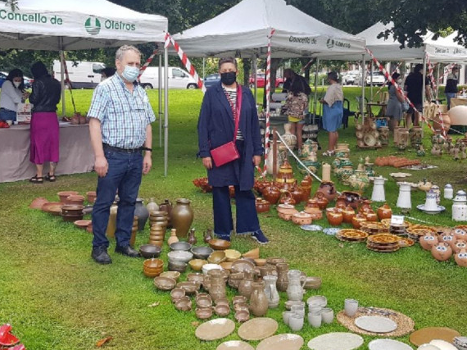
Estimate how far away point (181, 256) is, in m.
5.16
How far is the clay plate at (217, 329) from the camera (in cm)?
392.8
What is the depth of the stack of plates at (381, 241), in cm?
573.0
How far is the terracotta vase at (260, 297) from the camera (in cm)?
420.7
